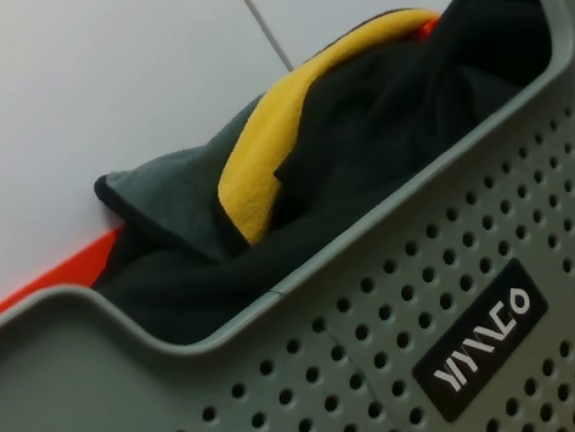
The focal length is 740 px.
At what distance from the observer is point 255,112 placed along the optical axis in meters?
0.385

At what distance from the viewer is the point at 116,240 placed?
0.418 metres

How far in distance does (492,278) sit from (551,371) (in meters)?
0.038

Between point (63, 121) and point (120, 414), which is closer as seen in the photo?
point (120, 414)

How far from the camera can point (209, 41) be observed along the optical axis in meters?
0.482

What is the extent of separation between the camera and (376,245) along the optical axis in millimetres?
213

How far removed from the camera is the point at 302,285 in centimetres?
20.1

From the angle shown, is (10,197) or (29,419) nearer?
(29,419)

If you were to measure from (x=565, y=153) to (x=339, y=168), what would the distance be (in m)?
0.089

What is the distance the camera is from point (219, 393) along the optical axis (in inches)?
7.49

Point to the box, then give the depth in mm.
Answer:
[359,381], 210 mm

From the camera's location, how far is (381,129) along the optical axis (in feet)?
0.986

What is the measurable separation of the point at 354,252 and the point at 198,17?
0.316 m

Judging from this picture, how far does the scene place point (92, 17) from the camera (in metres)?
0.442

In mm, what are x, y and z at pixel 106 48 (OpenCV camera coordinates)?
(-109, -101, 443)

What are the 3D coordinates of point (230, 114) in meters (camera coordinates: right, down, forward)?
(-0.037, -0.066, 0.480)

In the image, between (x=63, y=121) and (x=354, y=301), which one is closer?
(x=354, y=301)

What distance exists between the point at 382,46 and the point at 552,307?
18.7cm
